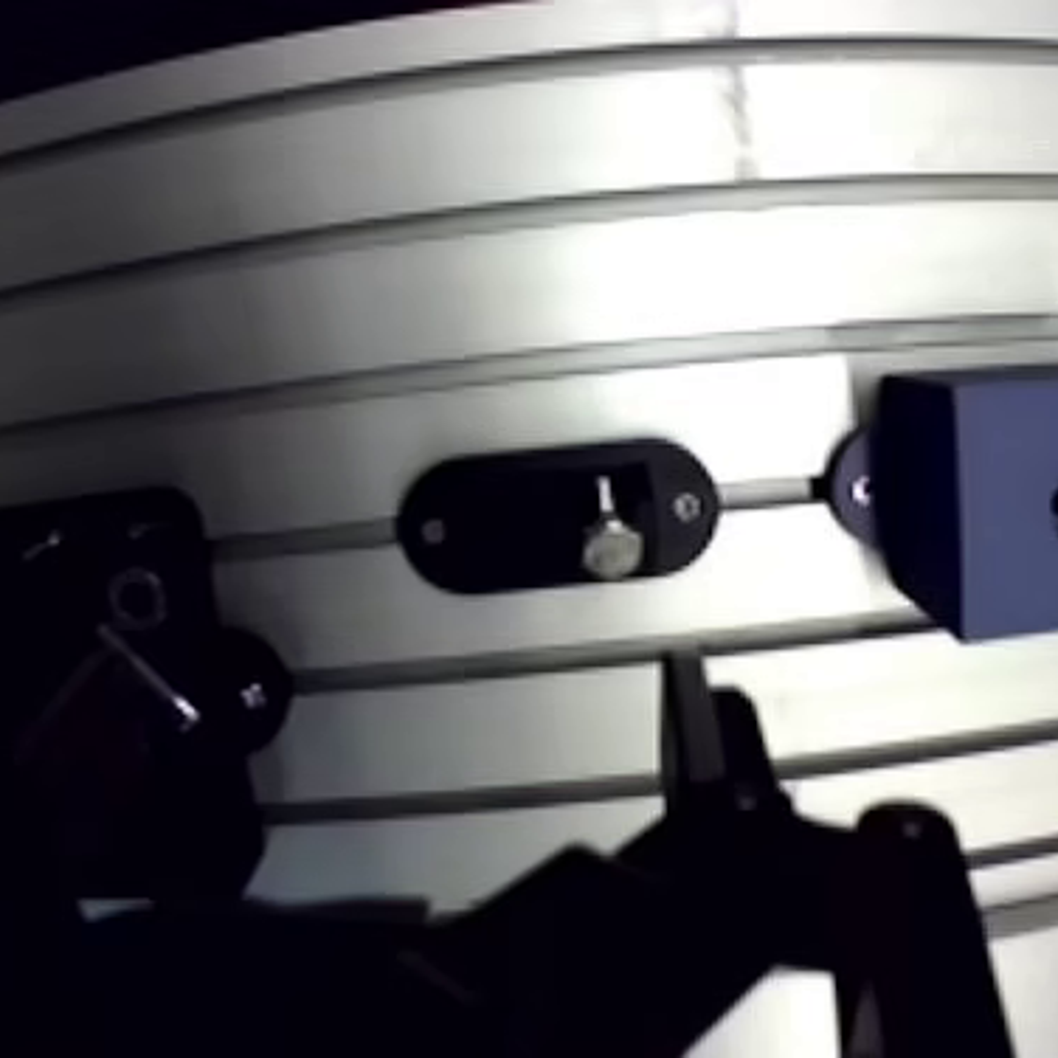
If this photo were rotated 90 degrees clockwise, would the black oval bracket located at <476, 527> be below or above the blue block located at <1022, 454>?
above

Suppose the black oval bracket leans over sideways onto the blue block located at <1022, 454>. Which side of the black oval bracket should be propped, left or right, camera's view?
right

